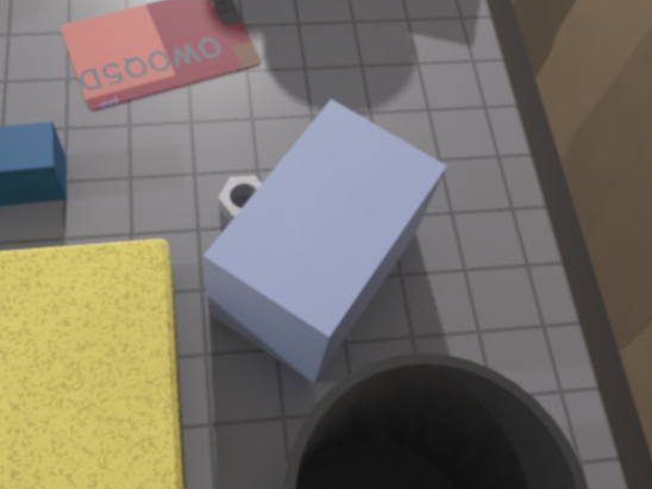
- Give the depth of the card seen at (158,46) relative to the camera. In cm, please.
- 36.9 centimetres
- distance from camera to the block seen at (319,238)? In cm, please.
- 26.9 centimetres
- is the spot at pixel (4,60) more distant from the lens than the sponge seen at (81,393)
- yes
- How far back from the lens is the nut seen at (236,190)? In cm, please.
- 33.2 centimetres
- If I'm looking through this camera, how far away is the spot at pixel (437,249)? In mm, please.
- 335 millimetres
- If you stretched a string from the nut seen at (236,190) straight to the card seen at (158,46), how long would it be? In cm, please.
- 9.2 centimetres
